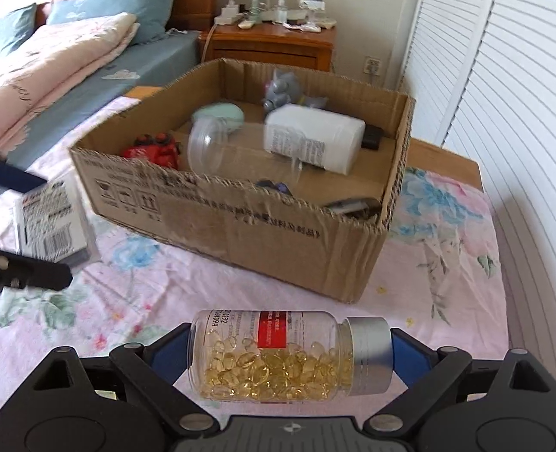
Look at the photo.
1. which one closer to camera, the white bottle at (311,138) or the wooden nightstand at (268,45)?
The white bottle is nearer.
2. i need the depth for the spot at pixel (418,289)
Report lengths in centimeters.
Close to 23.1 centimeters.
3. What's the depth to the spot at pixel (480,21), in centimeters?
It's 48.2 centimeters away.
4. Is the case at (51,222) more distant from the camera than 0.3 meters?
No.
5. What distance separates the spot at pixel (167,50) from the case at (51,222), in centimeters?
Roughly 98.4 centimeters.
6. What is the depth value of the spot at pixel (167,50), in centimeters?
92.2 centimeters from the camera.
